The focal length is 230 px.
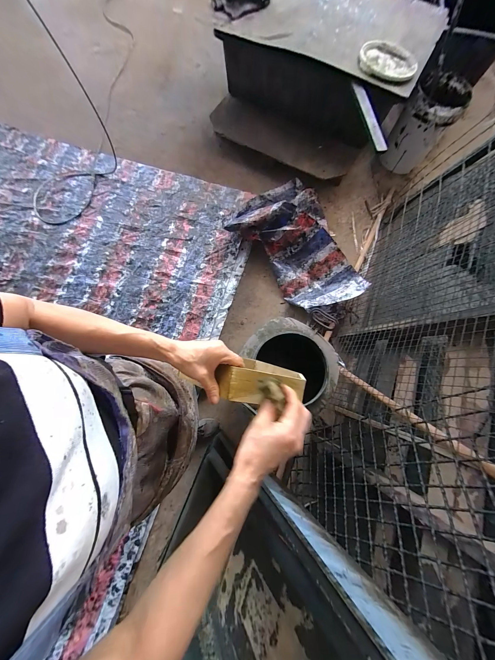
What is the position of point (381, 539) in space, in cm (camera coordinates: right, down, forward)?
(35.4, 55.3, 60.4)

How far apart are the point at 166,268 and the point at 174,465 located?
1.106 metres

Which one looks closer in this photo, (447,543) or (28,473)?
(28,473)

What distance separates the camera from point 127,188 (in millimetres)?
1414

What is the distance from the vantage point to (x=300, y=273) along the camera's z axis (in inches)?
50.27

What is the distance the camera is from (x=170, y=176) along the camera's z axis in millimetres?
1447

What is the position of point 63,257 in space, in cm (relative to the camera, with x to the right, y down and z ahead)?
(-105.5, -41.6, 131.0)

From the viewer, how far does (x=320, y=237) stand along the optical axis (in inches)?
48.09

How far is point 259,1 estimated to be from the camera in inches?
43.41

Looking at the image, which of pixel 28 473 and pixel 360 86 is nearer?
pixel 28 473

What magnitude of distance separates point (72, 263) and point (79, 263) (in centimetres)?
4.1

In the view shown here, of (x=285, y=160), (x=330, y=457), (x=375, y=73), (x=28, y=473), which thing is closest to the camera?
(x=28, y=473)

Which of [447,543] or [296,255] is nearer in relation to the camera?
[447,543]

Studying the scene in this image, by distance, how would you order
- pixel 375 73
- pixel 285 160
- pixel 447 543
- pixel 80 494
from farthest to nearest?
pixel 285 160 > pixel 375 73 > pixel 447 543 > pixel 80 494

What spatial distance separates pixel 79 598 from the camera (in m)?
0.163

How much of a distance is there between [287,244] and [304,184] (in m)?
0.423

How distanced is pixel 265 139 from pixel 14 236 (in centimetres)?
157.1

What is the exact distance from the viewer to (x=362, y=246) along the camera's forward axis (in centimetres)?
132.7

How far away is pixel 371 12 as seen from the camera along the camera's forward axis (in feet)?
3.527

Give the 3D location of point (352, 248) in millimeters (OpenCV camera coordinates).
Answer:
(619, -480, 1343)

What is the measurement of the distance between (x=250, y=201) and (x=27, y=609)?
1.575 metres

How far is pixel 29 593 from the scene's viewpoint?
0.128 metres

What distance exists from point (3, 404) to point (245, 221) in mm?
1231
